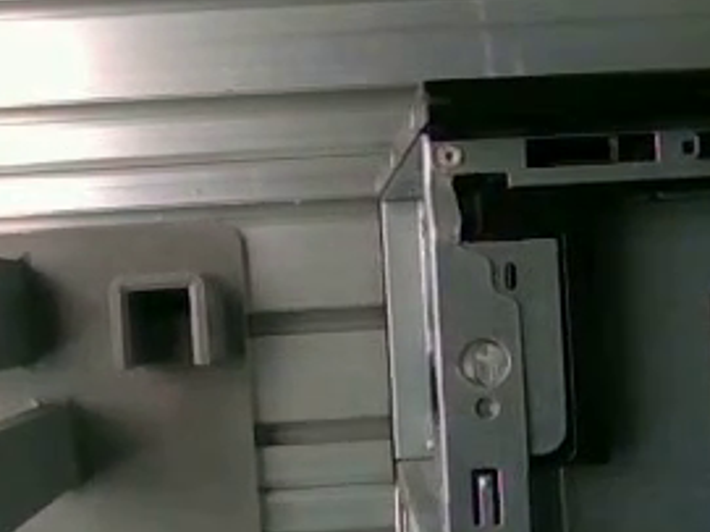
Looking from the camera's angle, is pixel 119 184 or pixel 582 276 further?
pixel 119 184

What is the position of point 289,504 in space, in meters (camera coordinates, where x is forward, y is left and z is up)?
(0.373, 0.024, -0.086)

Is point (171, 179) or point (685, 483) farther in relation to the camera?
point (171, 179)

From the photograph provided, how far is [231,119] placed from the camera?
376 millimetres

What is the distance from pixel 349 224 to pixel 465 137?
169 mm

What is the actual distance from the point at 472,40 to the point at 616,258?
179 mm

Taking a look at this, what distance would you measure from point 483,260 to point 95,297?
0.200m

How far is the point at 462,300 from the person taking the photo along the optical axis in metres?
0.206

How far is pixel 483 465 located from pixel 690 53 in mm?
232

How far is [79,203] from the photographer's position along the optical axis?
14.71 inches

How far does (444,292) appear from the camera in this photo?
8.09 inches

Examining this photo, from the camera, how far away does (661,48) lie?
1.249 feet

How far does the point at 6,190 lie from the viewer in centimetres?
37.3

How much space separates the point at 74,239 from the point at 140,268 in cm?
2.6

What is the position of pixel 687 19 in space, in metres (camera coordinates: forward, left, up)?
(0.381, -0.122, 0.090)

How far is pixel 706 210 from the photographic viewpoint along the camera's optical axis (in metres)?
0.221

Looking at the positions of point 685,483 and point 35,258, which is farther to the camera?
point 35,258

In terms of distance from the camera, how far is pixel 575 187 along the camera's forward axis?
213 mm

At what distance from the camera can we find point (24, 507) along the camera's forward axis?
299mm

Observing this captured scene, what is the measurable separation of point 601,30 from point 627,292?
0.188 m

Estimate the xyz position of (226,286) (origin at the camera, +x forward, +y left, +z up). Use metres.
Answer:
(0.370, 0.046, -0.007)
